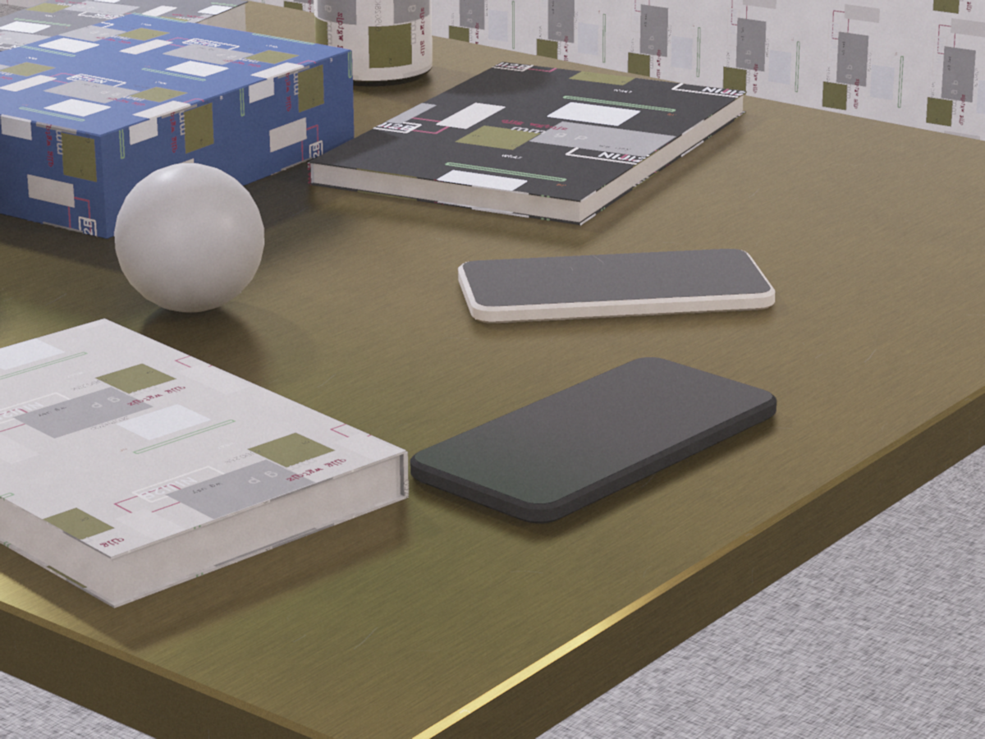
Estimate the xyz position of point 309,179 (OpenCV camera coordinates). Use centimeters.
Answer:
(-10.0, -10.4, 137.9)

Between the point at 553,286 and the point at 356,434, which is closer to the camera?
the point at 356,434

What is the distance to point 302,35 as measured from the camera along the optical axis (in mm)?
1695

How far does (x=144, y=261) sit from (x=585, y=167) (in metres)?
0.30

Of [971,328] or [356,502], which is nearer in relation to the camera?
[356,502]

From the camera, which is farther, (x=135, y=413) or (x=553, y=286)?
(x=553, y=286)

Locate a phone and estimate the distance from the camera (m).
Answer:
(592, 438), 1.027 m

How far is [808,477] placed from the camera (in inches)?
39.76

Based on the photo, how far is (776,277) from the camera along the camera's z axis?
48.65 inches

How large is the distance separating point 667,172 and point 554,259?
184 millimetres

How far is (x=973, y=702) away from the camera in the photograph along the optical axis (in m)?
2.54

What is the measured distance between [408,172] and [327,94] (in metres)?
0.10

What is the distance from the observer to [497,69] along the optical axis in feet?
5.11

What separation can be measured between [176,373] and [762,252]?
0.35m

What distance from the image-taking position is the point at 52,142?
1.29m

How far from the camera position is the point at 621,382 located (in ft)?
3.56

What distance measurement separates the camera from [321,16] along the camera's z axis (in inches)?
61.80

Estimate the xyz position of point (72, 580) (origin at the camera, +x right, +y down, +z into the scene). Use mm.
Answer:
(-154, 78, 923)
